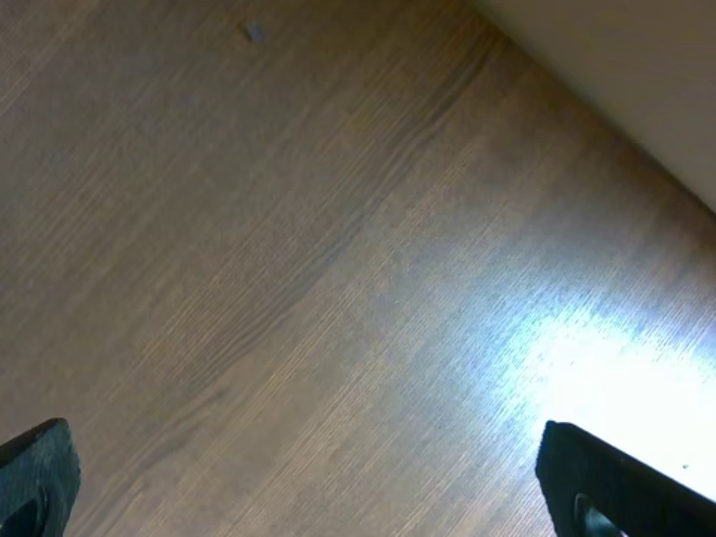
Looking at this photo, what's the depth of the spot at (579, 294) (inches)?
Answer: Approx. 17 in.
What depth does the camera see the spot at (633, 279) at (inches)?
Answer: Approx. 17 in.
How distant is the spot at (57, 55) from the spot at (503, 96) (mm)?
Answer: Approx. 364 mm.
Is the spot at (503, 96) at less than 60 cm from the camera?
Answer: Yes.
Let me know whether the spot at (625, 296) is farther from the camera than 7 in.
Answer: Yes.
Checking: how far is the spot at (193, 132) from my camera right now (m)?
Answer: Approx. 0.38 m.
